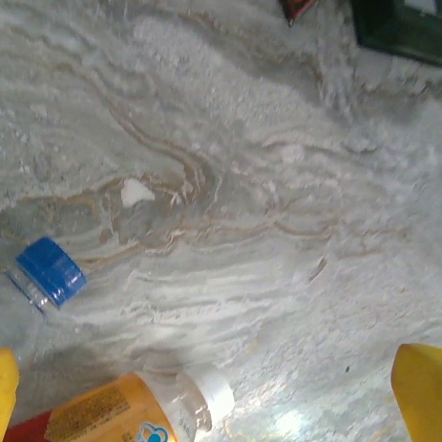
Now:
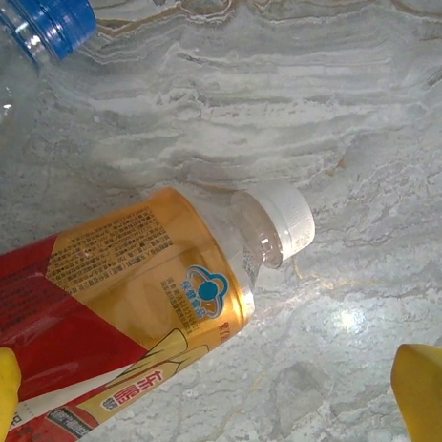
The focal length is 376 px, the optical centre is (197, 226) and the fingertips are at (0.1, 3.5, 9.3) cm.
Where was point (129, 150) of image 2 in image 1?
[100, 351]
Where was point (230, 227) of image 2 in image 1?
[173, 398]
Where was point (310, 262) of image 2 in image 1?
[237, 423]
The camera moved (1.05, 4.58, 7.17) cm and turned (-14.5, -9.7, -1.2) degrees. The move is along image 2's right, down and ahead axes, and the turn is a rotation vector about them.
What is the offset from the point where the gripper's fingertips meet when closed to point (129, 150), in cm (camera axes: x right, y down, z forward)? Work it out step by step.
Same point in image 1: (100, 351)
Lens distortion: small
Corrected for the turn = (100, 351) rotated by (14.5, 9.7, 1.2) degrees = (167, 248)
Parallax in y = 248 - 150 = 98 px
Pixels from centre = 248 - 226 = 22 px
Depth = (focal length * move down - pixels from centre * move ahead) / parallax = (376 * 4.58 - 22 * 7.17) / 98 = (1722.08 - 157.74) / 98 = 1564.34 / 98 = 16.0 cm
Right of the camera = (x - centre x) * depth / focal length = (129 - 197) * 16.0 / 376 = -2.9 cm
Down from the camera = (y - centre y) * depth / focal length = (150 - 226) * 16.0 / 376 = -3.2 cm
From the fingertips = (right, down, depth) - fingertips = (-2.9, -3.2, 16.0) - (0.1, 3.5, 9.3) = (-3.0, -6.7, 6.7) cm
Between the fingers? no
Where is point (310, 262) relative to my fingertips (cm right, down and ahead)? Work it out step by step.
Same point in image 1: (237, 423)
Lens distortion: small
Corrected for the turn = (237, 423) rotated by (14.5, 9.7, 1.2) degrees = (294, 319)
Parallax in y = 319 - 262 = 57 px
Pixels from centre = 319 - 226 = 93 px
Depth = (focal length * move down - pixels from centre * move ahead) / parallax = (376 * 4.58 - 93 * 7.17) / 57 = (1722.08 - 666.81) / 57 = 1055.27 / 57 = 18.5 cm
Right of the camera = (x - centre x) * depth / focal length = (310 - 197) * 18.5 / 376 = 5.6 cm
Down from the camera = (y - centre y) * depth / focal length = (262 - 226) * 18.5 / 376 = 1.8 cm
From the fingertips = (right, down, depth) - fingertips = (5.6, 1.8, 18.5) - (0.1, 3.5, 9.3) = (5.5, -1.7, 9.2) cm
Between the fingers? no
